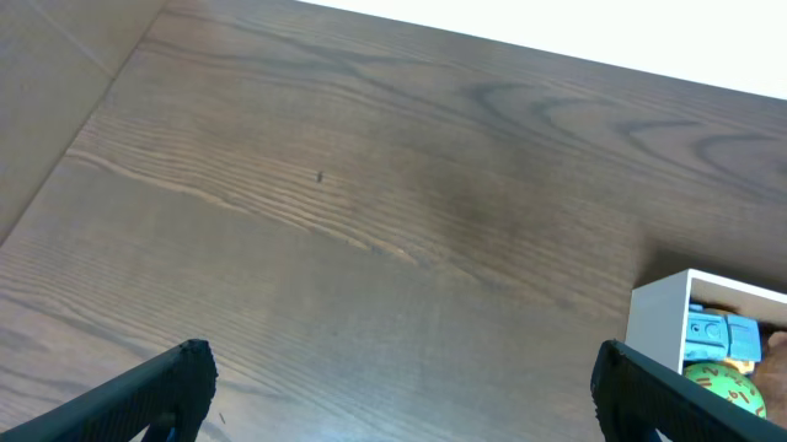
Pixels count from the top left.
Distance from the jaw tips to the green ball along the approach axis? Use metres. Leave out the unit. Answer: 0.178
Tell me the gap between the fingertips and the brown plush toy. Use metres. Leave out the unit. Answer: 0.441
With depth held fixed, what translation aligns the gripper with the green ball? Use metres. Leave out the unit. Positive means right and down. Answer: (0.279, 0.199)
